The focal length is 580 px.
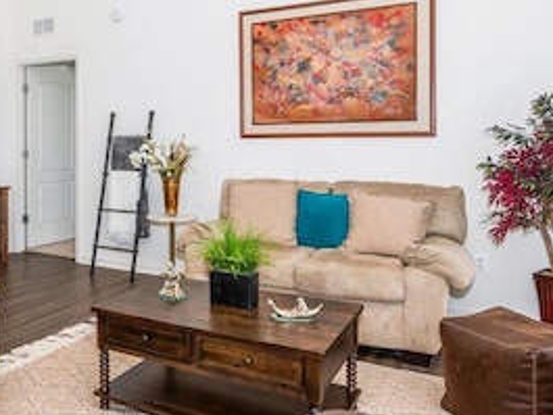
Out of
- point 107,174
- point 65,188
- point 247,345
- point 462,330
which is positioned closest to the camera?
point 247,345

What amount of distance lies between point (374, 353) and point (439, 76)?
6.45 feet

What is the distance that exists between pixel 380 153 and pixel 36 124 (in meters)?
3.69

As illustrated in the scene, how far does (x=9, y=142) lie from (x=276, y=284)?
146 inches

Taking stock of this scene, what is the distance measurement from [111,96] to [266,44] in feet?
5.25

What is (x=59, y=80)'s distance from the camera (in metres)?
6.15

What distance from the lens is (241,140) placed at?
193 inches

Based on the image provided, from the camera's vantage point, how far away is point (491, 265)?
4.37 meters

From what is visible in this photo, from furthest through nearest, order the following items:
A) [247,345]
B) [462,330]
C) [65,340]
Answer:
[65,340], [462,330], [247,345]

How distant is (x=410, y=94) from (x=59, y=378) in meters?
3.04

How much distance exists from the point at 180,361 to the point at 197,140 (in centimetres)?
279

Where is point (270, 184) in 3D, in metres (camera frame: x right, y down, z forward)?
(-0.08, -0.19, 4.52)

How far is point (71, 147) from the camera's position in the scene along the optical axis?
21.3ft

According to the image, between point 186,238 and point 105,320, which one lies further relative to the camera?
point 186,238

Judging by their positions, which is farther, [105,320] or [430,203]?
[430,203]

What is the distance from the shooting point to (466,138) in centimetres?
432

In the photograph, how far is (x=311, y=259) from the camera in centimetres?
376

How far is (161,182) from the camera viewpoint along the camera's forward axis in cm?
513

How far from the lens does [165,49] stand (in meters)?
5.03

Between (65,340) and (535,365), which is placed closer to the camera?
(535,365)

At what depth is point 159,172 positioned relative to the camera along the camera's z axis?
470 cm

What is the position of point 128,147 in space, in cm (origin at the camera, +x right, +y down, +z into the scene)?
(-140, -57, 522)

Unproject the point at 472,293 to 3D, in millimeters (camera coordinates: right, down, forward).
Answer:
(1284, 555, 4447)
